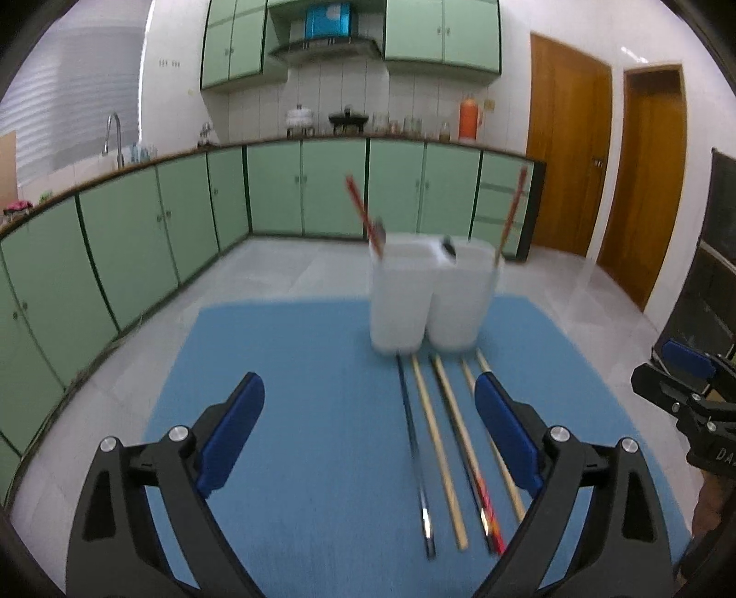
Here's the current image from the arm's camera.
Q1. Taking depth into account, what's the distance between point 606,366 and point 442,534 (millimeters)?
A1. 1366 millimeters

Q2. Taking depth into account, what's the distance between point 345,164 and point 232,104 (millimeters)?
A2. 1559 millimeters

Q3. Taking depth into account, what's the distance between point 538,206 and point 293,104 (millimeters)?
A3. 2176 millimeters

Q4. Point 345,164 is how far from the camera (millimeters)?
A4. 1747 millimeters

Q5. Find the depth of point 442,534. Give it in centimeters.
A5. 16 centimeters

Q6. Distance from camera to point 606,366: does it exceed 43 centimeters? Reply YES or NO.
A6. YES

